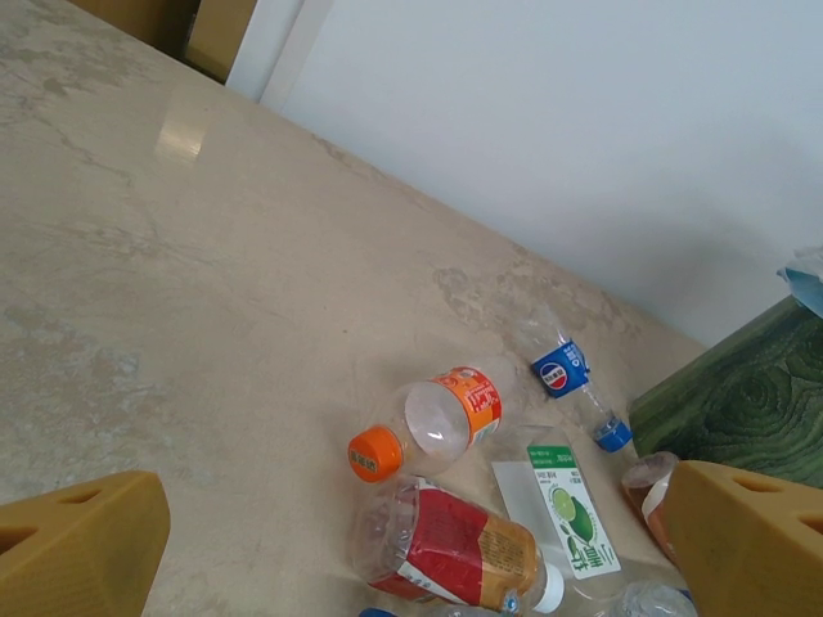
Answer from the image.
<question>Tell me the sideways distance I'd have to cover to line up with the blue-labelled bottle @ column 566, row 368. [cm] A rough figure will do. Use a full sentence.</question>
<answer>With respect to the gripper tips, the lateral displacement of the blue-labelled bottle @ column 566, row 368 is 15 centimetres to the right.</answer>
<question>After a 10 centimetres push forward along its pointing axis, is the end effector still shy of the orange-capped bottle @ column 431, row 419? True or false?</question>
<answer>true</answer>
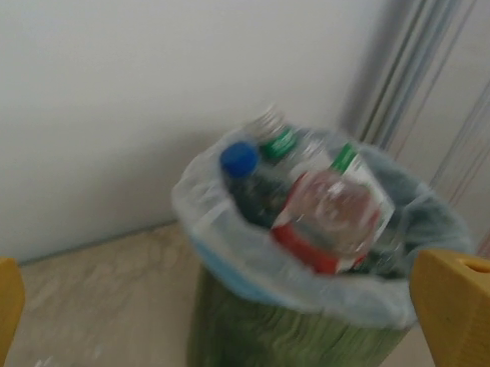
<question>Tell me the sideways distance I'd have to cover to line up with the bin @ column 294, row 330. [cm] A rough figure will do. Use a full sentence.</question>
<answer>With respect to the gripper tips, the lateral displacement of the bin @ column 294, row 330 is 6 centimetres to the right.</answer>
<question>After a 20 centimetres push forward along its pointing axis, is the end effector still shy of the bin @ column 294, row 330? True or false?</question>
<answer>false</answer>
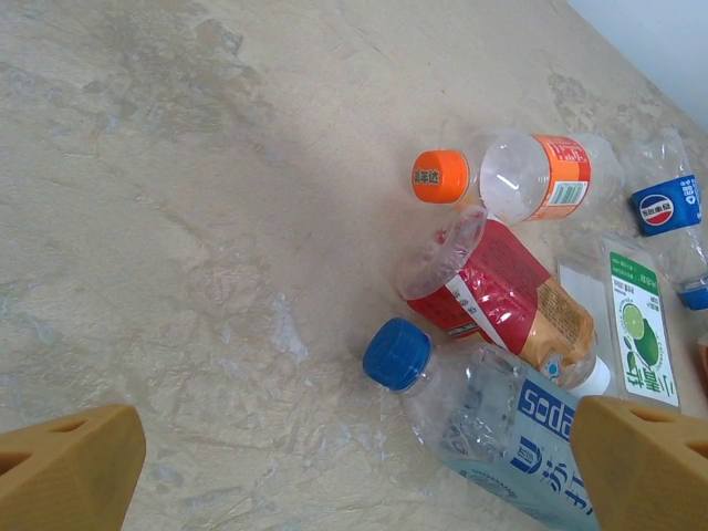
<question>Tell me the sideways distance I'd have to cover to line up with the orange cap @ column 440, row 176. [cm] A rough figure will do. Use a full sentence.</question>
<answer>With respect to the gripper tips, the lateral displacement of the orange cap @ column 440, row 176 is 5 centimetres to the right.</answer>
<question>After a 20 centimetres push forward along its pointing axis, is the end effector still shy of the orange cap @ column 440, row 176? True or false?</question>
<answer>false</answer>
